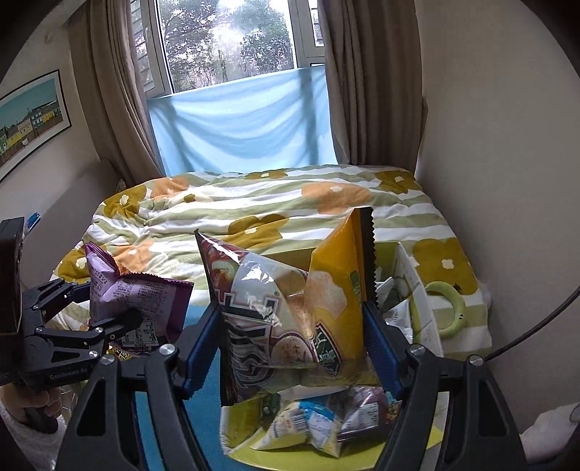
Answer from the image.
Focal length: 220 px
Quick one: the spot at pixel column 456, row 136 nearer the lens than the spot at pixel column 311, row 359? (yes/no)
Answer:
no
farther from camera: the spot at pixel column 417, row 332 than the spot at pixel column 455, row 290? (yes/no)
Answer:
no
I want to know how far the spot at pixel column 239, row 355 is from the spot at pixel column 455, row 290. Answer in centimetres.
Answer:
65.3 cm or so.
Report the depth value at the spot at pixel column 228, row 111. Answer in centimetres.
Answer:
About 117.0 cm.
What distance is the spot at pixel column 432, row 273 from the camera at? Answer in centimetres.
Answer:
About 58.8 cm.
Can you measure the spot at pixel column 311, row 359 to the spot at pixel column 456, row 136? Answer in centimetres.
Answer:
It's about 108.2 cm.
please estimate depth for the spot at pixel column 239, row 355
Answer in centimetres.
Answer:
Looks like 9.8 cm.
